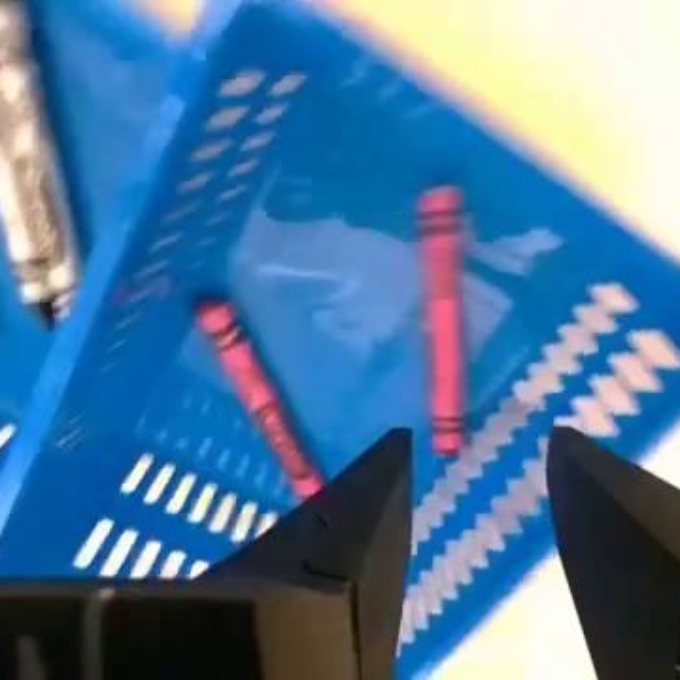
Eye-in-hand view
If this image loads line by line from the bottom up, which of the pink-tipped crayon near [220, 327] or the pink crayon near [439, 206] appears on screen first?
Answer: The pink-tipped crayon
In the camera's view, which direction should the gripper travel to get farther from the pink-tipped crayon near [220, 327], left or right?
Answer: Right
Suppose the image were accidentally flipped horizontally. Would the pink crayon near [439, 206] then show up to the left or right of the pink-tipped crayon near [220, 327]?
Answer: Left
